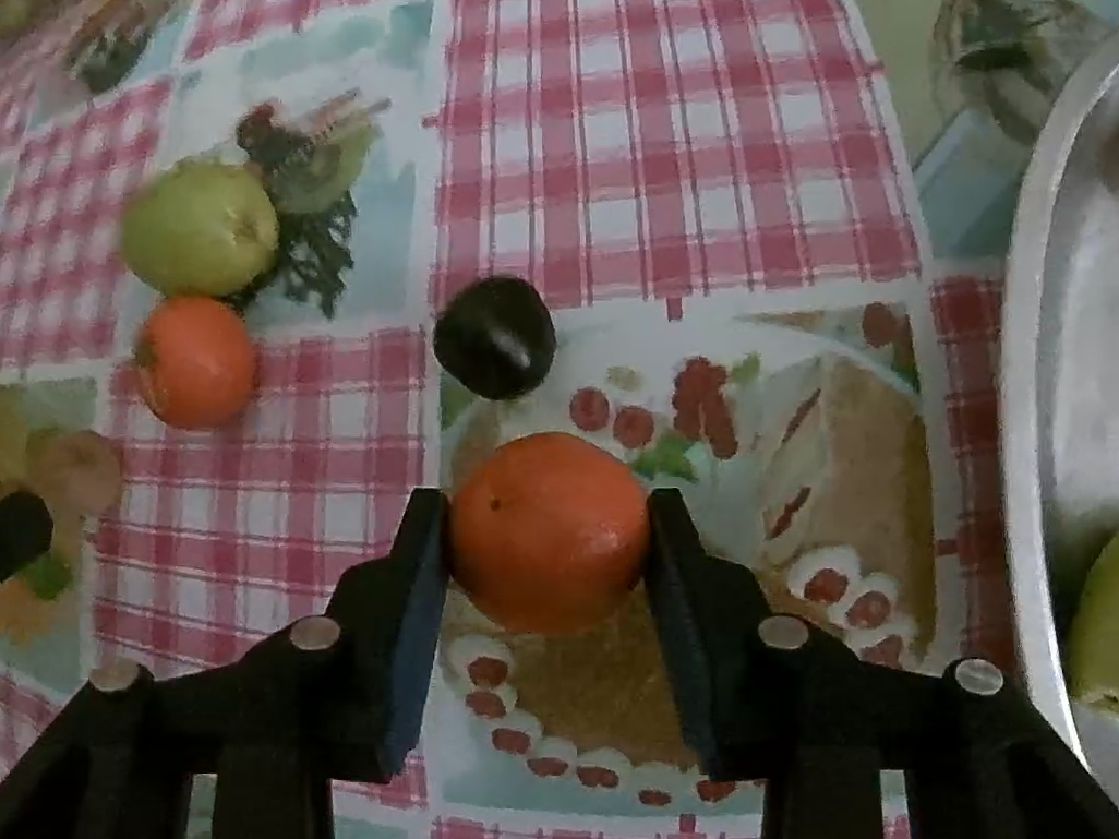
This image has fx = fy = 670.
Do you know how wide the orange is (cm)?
Around 3.4 centimeters
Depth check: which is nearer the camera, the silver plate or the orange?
The orange
